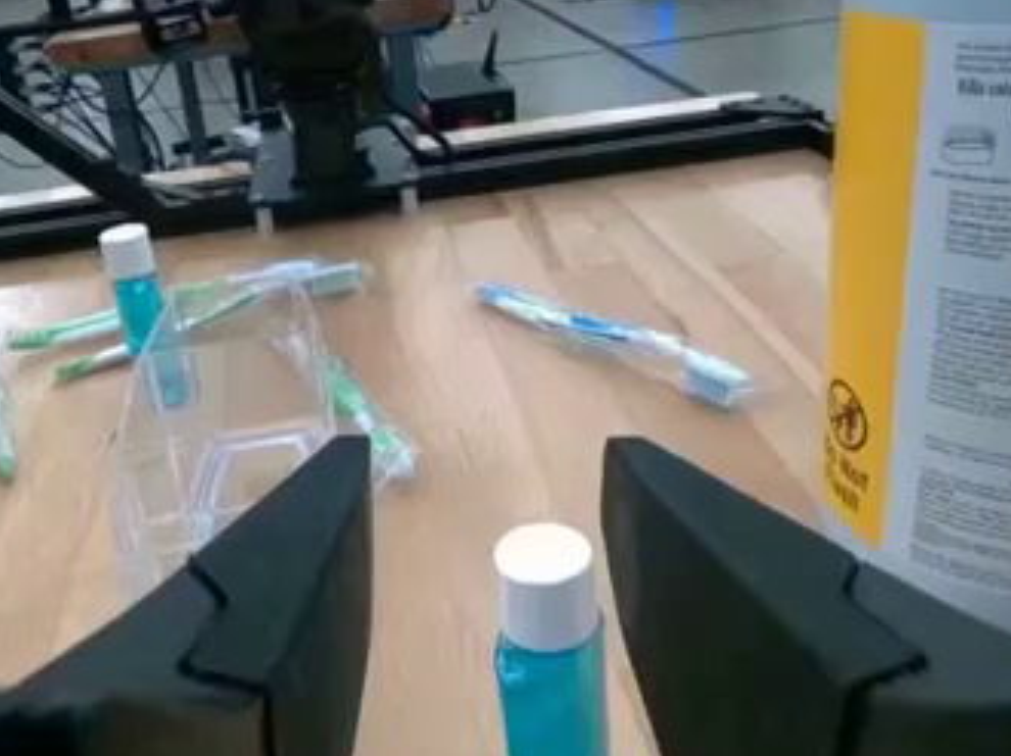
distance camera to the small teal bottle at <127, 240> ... 47 cm
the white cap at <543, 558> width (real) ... 2 cm
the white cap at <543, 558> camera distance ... 22 cm
